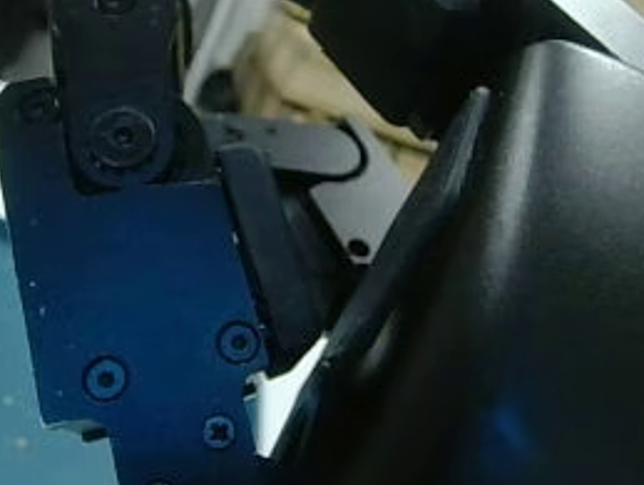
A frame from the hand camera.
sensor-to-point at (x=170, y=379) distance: 7.6 cm.
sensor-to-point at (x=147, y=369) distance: 7.6 cm.
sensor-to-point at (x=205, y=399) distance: 7.7 cm.
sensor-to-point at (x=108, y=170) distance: 7.8 cm.
